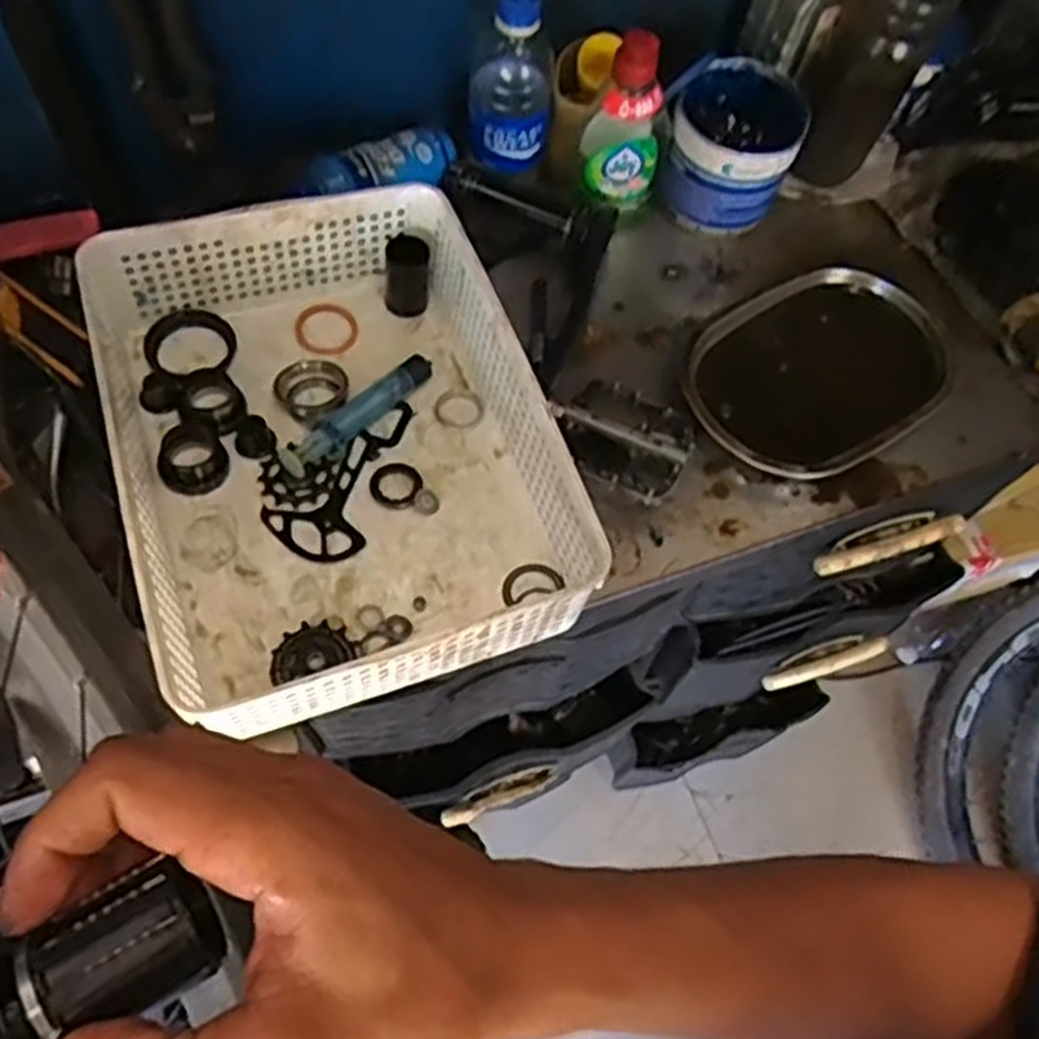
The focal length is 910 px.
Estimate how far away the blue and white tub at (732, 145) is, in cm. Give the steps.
Edge pixels: (732, 56), (732, 233)
Actual size ≈ 14.3 cm
Size in the image = 233 - 56 = 177 px
Distance = focal length × actual size / size in the image = 910 × 14.3 / 177 = 73.5 cm
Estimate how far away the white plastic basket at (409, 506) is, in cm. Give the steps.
Edge pixels: (270, 203), (375, 699)
Actual size ≈ 32.1 cm
Size in the image = √((375 - 270)² + (699 - 203)²) = 507 px
Distance = focal length × actual size / size in the image = 910 × 32.1 / 507 = 57.6 cm
